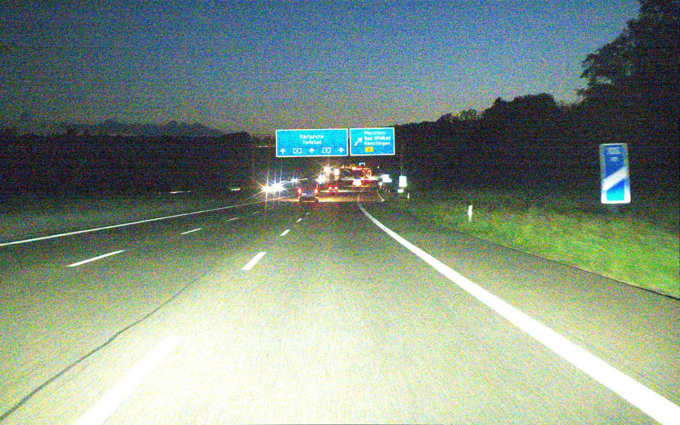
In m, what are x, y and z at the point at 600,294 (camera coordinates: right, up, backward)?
(4.00, -1.31, -18.49)

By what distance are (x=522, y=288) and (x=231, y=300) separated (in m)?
5.20

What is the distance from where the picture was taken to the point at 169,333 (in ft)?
42.4

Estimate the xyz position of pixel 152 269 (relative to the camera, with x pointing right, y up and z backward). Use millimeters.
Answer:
(-3544, -1158, -23176)

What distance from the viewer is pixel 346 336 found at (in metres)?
12.8

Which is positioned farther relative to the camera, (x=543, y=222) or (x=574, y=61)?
(x=543, y=222)

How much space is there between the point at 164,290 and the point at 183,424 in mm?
10629

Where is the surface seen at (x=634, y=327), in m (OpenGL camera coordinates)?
(3.41, -1.36, -13.98)

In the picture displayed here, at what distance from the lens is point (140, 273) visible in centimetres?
2205

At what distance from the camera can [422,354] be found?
37.4 ft

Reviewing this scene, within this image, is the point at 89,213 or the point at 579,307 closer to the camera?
the point at 579,307

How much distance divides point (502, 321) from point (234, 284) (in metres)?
6.04

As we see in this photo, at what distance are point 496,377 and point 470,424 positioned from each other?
2143 mm

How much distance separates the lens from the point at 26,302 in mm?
16165

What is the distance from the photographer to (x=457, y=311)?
15625 millimetres

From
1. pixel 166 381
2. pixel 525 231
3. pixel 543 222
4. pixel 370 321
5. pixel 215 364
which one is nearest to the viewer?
pixel 166 381

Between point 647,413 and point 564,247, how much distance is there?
70.8 feet

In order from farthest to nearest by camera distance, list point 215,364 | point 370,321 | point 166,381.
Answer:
point 370,321, point 215,364, point 166,381

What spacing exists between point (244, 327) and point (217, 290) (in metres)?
4.93

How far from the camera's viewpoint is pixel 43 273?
21680mm

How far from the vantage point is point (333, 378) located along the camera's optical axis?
987cm

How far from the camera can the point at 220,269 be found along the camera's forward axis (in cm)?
2323
